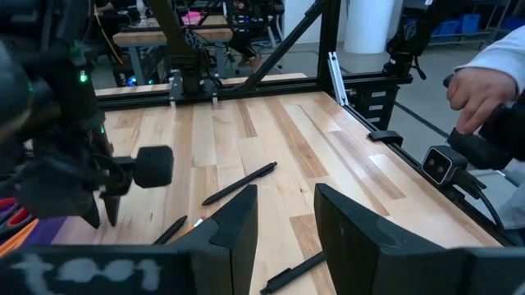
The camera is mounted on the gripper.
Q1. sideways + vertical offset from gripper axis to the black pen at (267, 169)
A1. Shift 0.7 cm left and 12.3 cm down.

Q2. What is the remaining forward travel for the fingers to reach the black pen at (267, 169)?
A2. About 30.5 cm, forward only.

